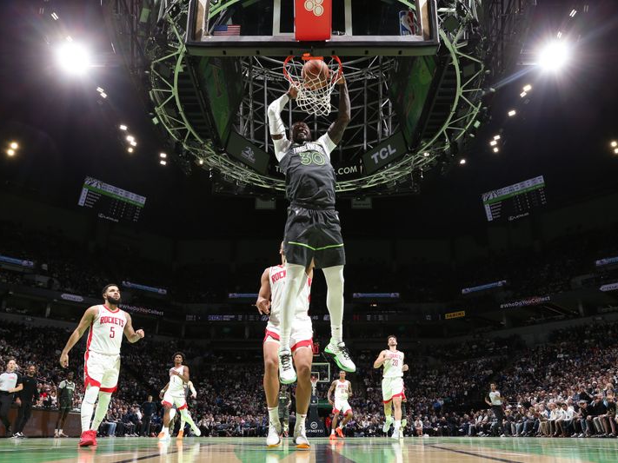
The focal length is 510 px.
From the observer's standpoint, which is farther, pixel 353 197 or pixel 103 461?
pixel 353 197

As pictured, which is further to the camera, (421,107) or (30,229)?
(30,229)

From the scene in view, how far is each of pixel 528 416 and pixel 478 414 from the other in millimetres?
4695

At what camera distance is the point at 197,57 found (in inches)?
532

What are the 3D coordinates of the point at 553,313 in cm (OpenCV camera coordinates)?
(1739, 582, 3608)

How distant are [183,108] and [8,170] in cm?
2149

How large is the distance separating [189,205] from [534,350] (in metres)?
26.4

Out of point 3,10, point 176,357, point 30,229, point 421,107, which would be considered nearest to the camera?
point 176,357

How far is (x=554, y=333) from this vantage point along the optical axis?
3240cm

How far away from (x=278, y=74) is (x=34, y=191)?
22.9 meters

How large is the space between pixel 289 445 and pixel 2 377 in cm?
887

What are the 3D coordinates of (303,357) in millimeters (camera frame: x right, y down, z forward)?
(-52, 1266, 5102)

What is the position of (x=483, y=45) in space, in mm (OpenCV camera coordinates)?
(4630, -4930, 13441)

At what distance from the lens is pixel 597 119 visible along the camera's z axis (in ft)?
91.5

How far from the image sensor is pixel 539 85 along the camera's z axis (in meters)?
23.3

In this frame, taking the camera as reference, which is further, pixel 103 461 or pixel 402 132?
pixel 402 132

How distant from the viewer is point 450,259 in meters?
42.6

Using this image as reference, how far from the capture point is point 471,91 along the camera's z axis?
1521 cm

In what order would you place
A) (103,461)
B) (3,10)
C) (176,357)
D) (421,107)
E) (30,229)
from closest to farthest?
(103,461)
(176,357)
(421,107)
(3,10)
(30,229)

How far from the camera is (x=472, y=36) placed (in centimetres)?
1278

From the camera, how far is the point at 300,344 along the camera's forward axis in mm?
5250

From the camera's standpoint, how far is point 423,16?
730 centimetres

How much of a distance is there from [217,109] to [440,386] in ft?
80.5
